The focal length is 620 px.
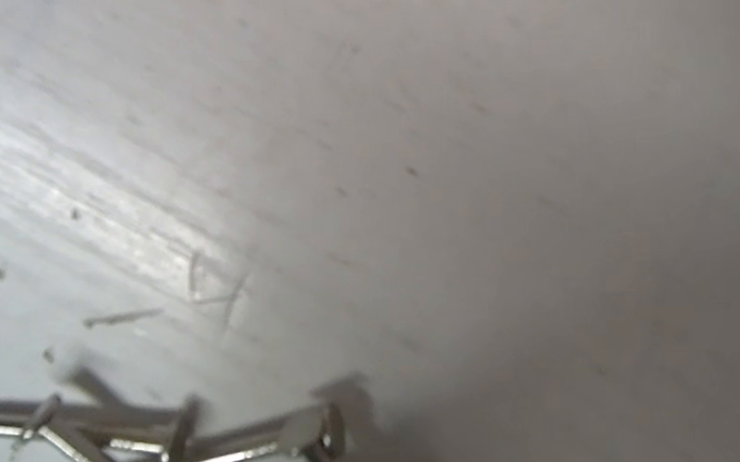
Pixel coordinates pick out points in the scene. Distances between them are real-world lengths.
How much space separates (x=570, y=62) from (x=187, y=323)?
0.061 m

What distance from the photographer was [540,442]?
0.096 metres

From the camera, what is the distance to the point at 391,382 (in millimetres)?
93

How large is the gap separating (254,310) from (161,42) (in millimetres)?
36

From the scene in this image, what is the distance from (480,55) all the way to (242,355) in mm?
51

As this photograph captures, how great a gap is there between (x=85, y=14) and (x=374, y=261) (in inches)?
1.85

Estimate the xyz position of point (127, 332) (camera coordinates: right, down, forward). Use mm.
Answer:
(-34, 13, 90)

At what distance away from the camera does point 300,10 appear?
0.241 feet

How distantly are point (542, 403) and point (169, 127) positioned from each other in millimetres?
64

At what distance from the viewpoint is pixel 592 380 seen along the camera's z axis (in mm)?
92

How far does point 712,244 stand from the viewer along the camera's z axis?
3.32 inches

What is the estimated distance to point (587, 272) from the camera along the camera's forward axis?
8.6cm

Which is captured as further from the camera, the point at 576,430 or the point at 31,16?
the point at 576,430

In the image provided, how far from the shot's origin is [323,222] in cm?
8.4

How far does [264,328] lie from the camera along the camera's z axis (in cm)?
9.0

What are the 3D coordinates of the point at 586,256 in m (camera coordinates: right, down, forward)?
(0.029, 0.003, 0.085)

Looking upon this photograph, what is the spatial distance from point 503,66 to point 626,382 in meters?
0.047

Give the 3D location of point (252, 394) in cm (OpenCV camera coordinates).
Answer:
(-1.7, 2.2, 9.4)

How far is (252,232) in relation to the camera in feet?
0.277

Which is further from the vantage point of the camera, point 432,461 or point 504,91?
point 432,461

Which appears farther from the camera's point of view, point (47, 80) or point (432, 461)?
point (432, 461)
